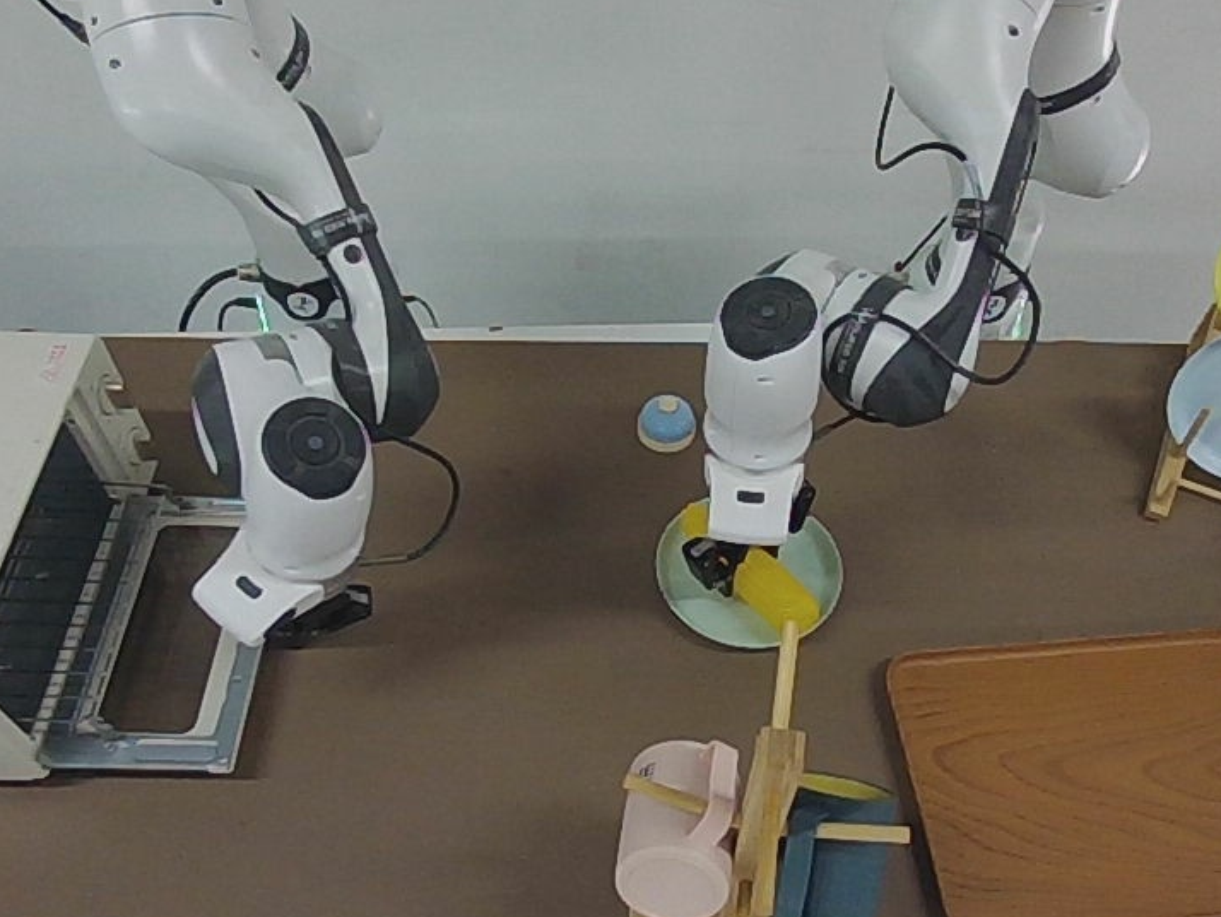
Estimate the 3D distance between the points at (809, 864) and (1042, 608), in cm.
48.4
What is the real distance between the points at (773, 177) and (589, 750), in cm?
121.2
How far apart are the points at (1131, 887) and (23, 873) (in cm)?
91.8
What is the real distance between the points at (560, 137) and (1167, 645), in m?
1.22
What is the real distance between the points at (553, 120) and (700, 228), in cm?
33.1
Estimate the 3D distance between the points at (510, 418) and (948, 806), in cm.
61.2
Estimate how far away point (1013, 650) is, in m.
1.00
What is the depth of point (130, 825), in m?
0.90
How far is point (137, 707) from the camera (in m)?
0.95
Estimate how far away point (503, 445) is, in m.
1.15
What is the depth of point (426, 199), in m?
1.81
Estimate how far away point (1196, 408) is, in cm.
108.2
